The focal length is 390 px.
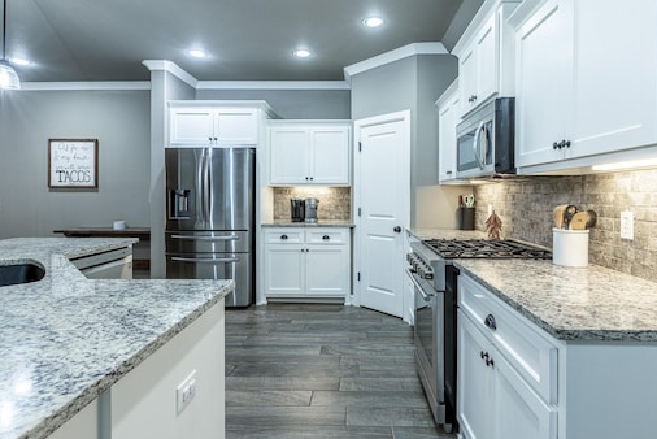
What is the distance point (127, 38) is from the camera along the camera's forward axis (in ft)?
12.3

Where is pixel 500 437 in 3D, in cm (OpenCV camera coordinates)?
(62, 78, 143)

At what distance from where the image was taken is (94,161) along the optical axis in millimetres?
5514

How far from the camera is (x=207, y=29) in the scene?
138 inches

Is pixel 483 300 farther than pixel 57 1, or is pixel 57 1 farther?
pixel 57 1

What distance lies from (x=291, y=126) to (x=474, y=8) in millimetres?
2417

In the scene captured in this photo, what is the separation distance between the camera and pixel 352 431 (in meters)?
2.10

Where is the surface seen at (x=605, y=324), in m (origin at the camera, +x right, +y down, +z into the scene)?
(0.72, 0.27, 1.00)

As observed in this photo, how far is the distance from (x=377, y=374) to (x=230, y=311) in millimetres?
2122

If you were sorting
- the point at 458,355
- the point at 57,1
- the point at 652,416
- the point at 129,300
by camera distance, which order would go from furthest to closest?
1. the point at 57,1
2. the point at 458,355
3. the point at 129,300
4. the point at 652,416

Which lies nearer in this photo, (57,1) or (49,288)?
(49,288)

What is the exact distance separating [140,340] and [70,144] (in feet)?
18.8

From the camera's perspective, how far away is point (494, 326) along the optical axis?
1453 mm

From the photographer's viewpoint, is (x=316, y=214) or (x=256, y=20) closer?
(x=256, y=20)

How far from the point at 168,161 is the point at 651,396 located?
14.4 ft

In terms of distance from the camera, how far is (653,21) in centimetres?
103

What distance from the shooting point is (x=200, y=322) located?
1271 millimetres

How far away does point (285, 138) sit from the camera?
15.3ft

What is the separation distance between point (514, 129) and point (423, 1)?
150cm

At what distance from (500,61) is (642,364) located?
5.28ft

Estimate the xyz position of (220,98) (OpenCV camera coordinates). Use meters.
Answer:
(-1.40, -1.59, 5.13)

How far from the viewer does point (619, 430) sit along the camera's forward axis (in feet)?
3.25

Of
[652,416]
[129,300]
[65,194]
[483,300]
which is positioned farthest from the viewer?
[65,194]
